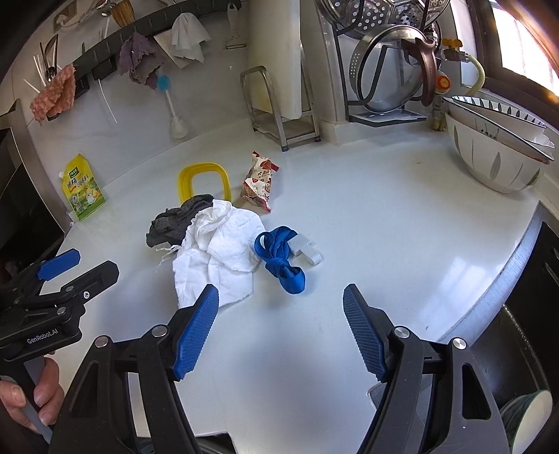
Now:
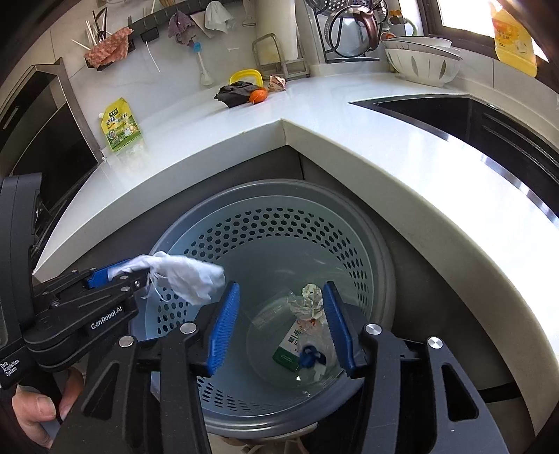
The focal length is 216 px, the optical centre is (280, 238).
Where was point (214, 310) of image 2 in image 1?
on the gripper
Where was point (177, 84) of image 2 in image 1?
[142, 136]
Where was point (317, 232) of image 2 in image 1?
out of view
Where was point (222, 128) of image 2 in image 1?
hidden
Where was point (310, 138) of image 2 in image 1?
out of view
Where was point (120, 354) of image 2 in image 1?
on the gripper
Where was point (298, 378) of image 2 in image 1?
out of view
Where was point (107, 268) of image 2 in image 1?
moved
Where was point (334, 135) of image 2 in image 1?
out of view
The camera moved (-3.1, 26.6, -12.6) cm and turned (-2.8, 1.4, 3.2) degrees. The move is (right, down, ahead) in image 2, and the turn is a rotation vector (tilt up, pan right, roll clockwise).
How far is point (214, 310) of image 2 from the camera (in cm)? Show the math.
In image 1: it moves with the camera, so can't triangulate
Estimated depth ≈ 9.1 cm
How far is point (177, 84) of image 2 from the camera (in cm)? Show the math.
In image 1: (142, 136)
Lens distortion: too large to triangulate
Estimated depth ≈ 53.9 cm
